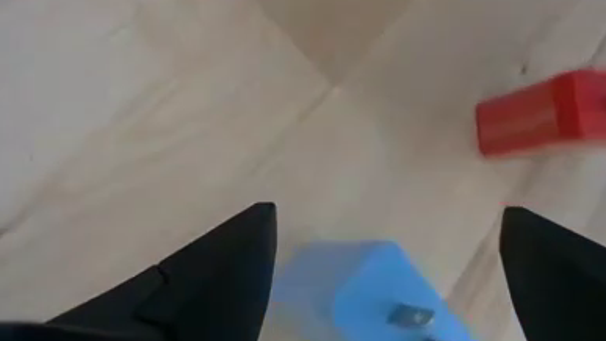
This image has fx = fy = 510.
distance from camera to the point at (550, 161) = 9.6 in
depth at the point at (387, 97) = 8.3 in
the point at (22, 202) depth = 6.2 in
the point at (190, 113) depth value = 7.1 in
measured depth of the point at (176, 208) = 6.9 in
the point at (147, 207) range from camera = 6.7 in
the point at (54, 207) depth (from camera) = 6.3 in
